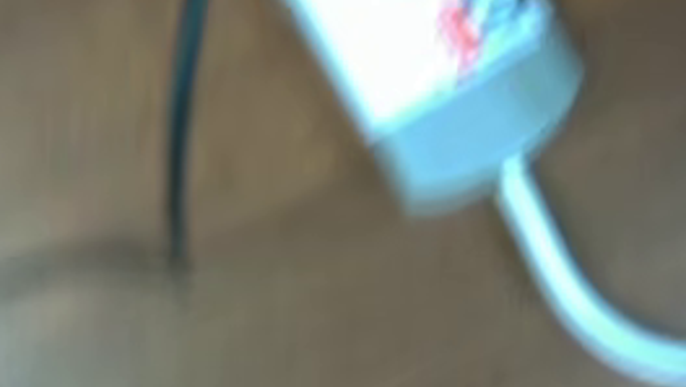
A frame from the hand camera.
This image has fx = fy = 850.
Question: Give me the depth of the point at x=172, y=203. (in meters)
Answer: Roughly 0.303 meters

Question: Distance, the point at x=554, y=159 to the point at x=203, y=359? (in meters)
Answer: Roughly 0.142 meters

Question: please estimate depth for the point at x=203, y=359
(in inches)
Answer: Roughly 12.0 inches

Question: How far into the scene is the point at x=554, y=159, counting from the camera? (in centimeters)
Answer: Roughly 30.7 centimeters

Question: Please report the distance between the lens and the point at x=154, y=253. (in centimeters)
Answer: Roughly 30.3 centimeters

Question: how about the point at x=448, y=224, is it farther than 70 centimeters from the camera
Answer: Nope

